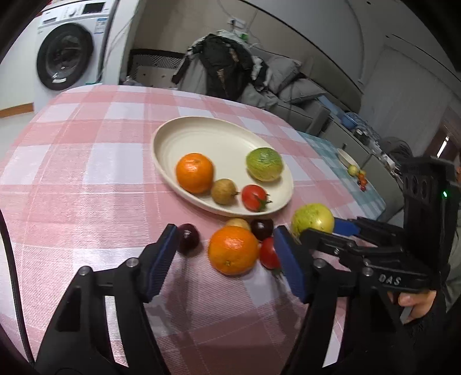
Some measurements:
the small brown fruit @ column 223, row 191 to the pink checked cloth @ column 86, row 173 straight line = 188 millimeters
the dark plum @ column 188, row 238 to the cream plate @ column 202, row 136 straight line = 212 millimeters
the yellow-green fruit @ column 313, row 221 to the tomato @ column 269, row 257 straight line = 63 millimeters
closer one (the green fruit @ column 264, row 163, the yellow-green fruit @ column 313, row 221) = the yellow-green fruit
